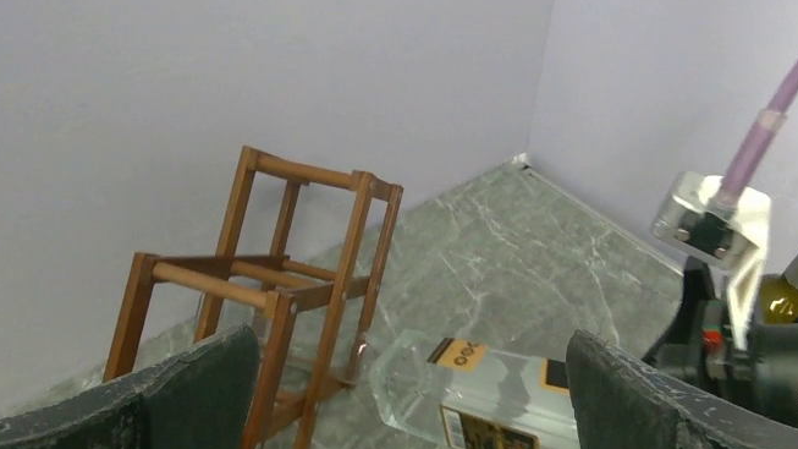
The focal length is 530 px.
**Need depth of the bottle at 478,398 from the camera. I need it in cm. Tell me briefly.**
I'd estimate 34.7 cm.

**Find the left/right offset of the bottle at 478,398 relative to the tips of the gripper. I need it in cm. Tell me briefly.**
Something like 3.6 cm right.

